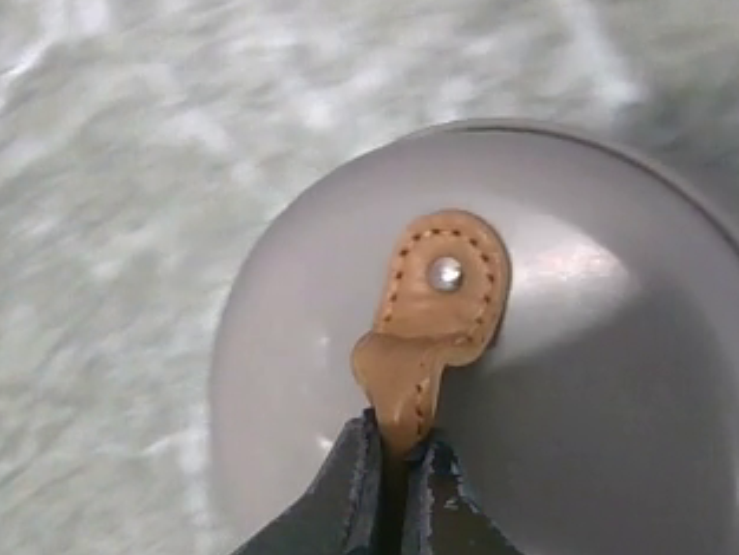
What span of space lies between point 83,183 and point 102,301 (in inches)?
1.72

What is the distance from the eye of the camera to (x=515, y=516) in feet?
0.487

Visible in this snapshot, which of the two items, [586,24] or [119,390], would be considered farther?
[119,390]

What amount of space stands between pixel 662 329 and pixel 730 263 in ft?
0.057

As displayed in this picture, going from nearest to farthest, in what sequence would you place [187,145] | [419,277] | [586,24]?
[419,277] < [586,24] < [187,145]

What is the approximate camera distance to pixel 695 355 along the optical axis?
0.140 metres

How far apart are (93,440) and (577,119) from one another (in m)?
0.216

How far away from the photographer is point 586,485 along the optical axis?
14.6cm

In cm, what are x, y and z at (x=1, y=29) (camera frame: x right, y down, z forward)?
(-13.2, -8.9, 34.9)

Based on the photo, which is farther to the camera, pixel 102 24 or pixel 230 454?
pixel 102 24

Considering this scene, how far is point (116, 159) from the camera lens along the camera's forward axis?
1.129 ft

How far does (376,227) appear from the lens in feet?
0.504

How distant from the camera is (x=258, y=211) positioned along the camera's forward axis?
333 mm

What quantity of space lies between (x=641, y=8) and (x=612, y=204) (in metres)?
0.172

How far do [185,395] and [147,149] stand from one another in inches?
3.56

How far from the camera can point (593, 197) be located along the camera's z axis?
0.476 feet

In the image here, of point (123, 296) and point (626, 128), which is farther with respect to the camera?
point (123, 296)

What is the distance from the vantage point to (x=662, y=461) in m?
0.142

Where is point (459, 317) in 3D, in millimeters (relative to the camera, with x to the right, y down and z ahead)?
(14, 6, 145)

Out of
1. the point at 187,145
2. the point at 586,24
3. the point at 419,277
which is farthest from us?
the point at 187,145

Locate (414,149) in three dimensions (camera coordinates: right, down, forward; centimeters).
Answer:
(0.8, -2.1, 15.7)

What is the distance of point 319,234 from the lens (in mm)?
157

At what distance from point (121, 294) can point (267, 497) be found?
0.691ft
